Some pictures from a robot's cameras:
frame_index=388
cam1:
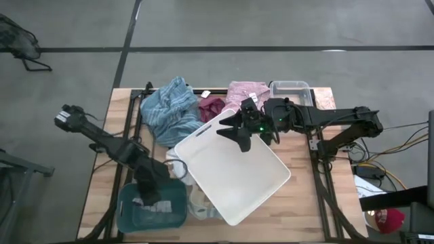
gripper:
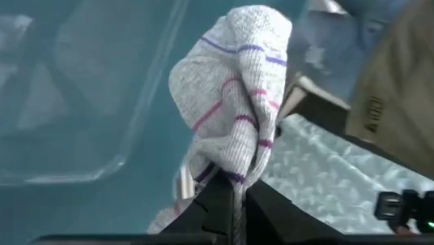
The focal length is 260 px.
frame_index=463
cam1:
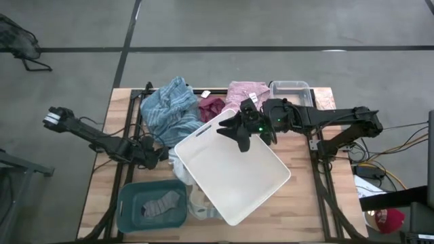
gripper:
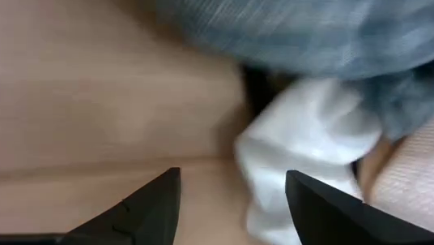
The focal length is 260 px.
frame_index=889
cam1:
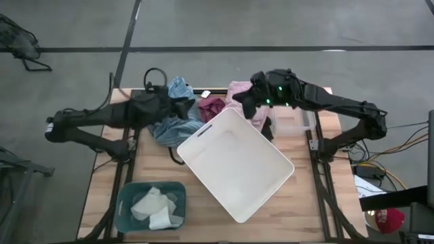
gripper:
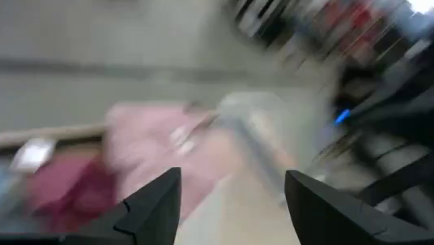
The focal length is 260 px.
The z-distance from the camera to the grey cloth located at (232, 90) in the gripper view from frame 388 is 4.2 inches.
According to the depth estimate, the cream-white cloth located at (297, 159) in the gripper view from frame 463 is 4.8 inches from the camera.
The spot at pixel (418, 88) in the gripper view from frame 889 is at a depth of 9.2 inches.
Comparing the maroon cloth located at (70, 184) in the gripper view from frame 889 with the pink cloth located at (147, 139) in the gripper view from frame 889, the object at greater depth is the pink cloth.
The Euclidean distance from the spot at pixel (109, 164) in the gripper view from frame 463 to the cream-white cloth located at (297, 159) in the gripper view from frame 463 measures 3.2 inches.
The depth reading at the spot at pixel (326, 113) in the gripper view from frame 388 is 78.6 inches.
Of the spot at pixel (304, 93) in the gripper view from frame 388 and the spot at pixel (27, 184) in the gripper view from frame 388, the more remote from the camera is the spot at pixel (304, 93) in the gripper view from frame 388.
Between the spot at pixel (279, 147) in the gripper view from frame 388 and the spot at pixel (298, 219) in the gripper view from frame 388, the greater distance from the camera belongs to the spot at pixel (279, 147) in the gripper view from frame 388.
